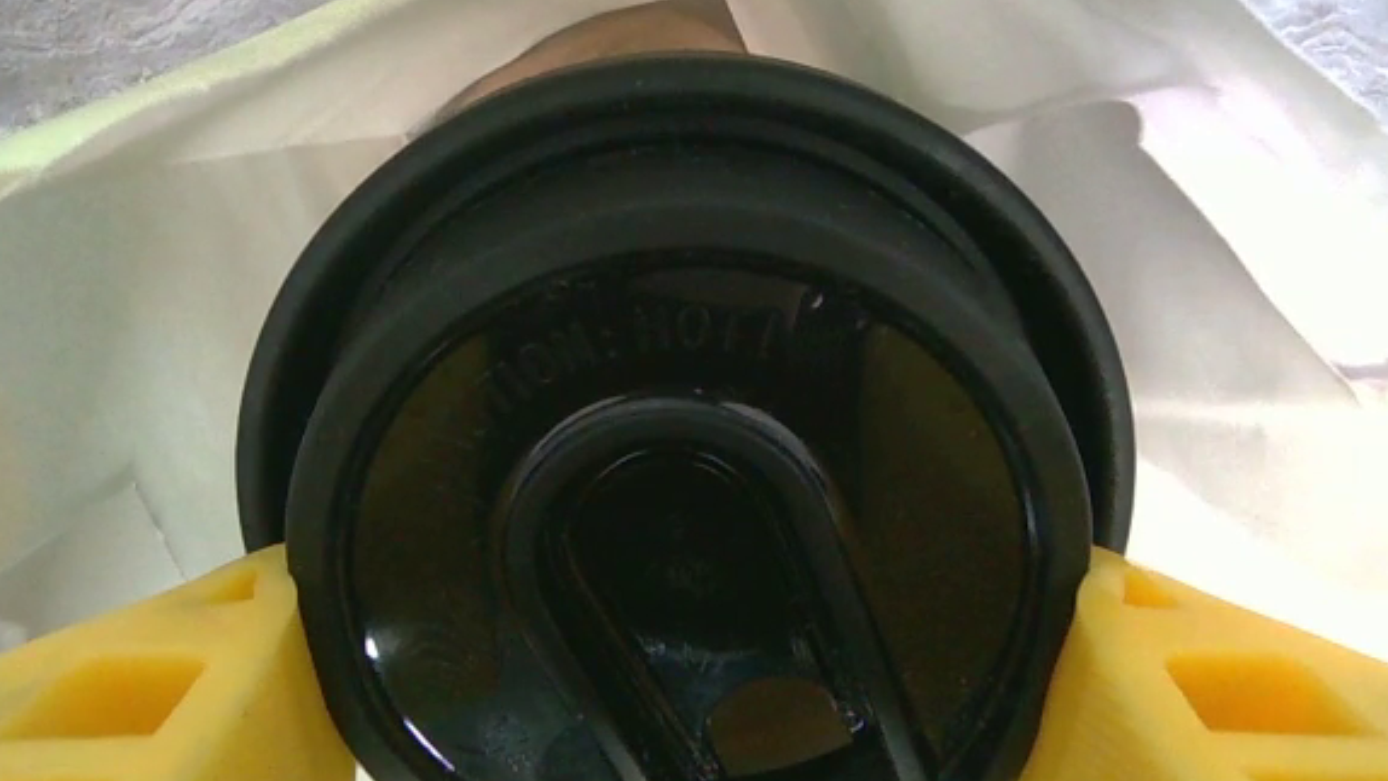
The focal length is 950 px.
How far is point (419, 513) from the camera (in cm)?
8.0
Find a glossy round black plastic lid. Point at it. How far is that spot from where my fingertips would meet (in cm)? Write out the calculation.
Where the fingertips would meet: pixel (680, 609), depth ≈ 9.3 cm
Glossy round black plastic lid: pixel (695, 463), depth ≈ 7.9 cm
Ahead = object depth - fingertip depth = 7.9 - 9.3 = -1.4 cm
Right of the fingertips ≈ 0.1 cm
Down from the fingertips ≈ -1.8 cm
Straight-line distance = √(ahead² + right² + down²) = √((-1.4)² + 0.1² + (-1.8)²) = 2.3 cm
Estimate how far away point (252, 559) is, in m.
0.087
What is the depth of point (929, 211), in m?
0.086
